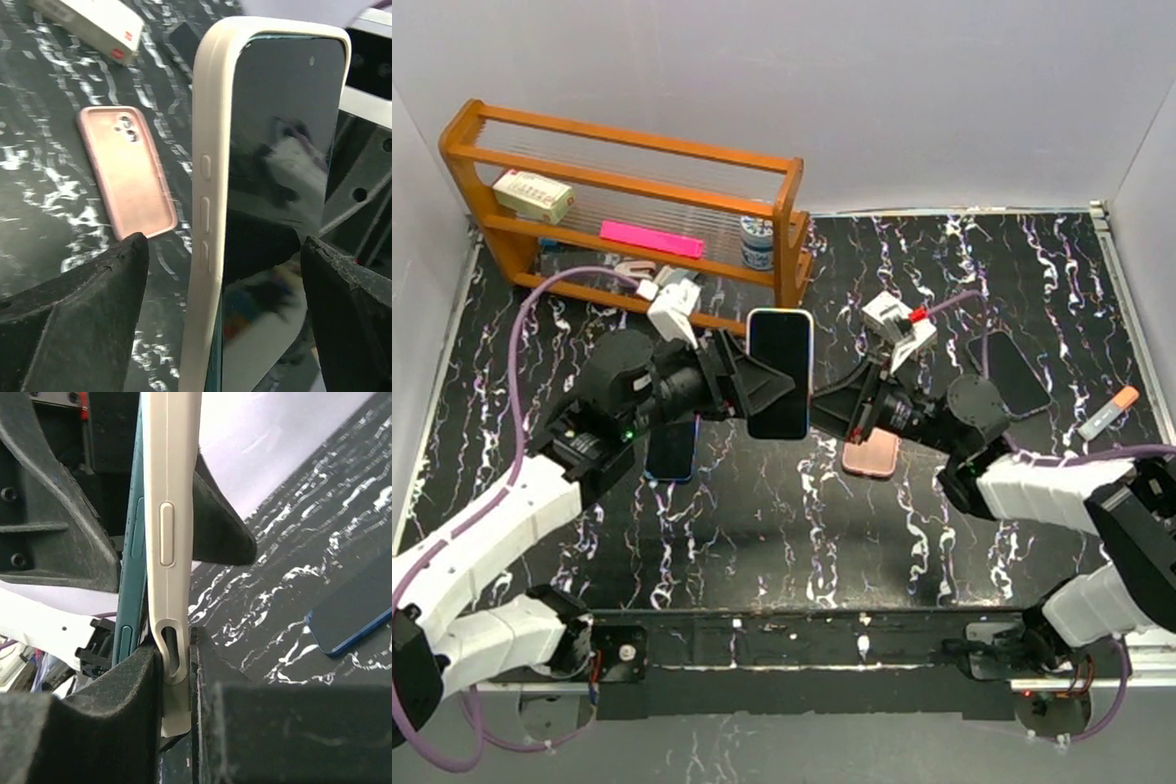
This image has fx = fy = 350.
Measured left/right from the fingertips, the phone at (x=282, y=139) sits 0.020m right.
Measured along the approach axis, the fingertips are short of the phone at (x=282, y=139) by 0.007m.
